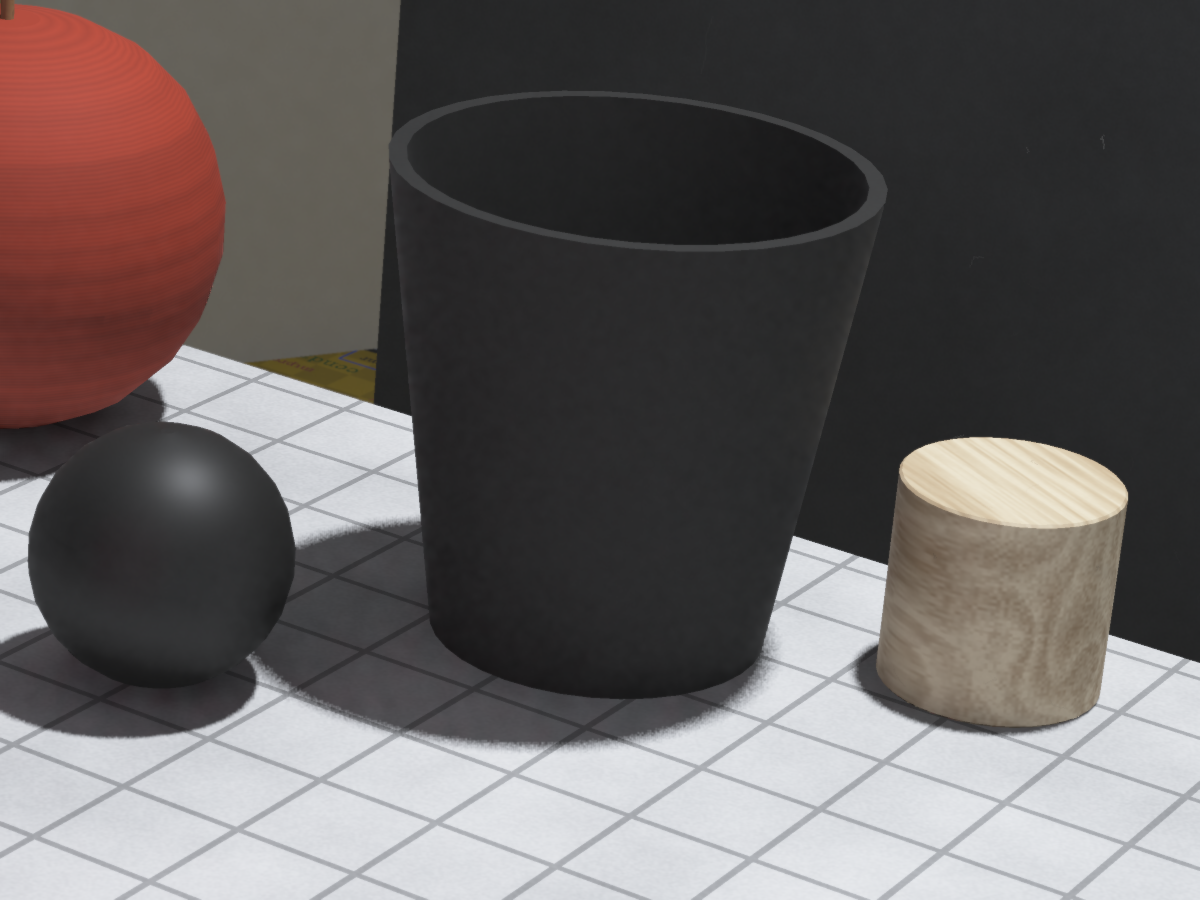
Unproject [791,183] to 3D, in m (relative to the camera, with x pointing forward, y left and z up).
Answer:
(0.688, -0.032, 0.045)

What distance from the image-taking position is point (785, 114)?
104.7 centimetres

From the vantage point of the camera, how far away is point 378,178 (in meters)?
3.334

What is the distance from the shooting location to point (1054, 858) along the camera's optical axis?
627mm

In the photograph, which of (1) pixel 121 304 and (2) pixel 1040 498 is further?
(1) pixel 121 304

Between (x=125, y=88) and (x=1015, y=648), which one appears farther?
(x=125, y=88)

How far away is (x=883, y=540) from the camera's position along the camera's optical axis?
3.503ft

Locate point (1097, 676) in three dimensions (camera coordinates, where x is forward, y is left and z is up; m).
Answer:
(0.676, -0.083, -0.038)

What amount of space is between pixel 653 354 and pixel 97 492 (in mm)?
90

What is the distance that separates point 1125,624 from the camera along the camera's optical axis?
103.6 cm

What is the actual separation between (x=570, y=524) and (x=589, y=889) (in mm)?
70

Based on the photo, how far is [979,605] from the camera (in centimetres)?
66.1

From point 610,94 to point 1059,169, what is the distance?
33.2cm

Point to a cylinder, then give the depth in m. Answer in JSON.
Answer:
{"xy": [1000, 581], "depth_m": 0.659}

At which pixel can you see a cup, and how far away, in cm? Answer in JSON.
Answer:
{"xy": [619, 374], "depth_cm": 63.5}

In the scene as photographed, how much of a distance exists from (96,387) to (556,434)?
123 millimetres

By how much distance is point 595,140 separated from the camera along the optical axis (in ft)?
2.289

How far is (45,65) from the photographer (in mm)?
720
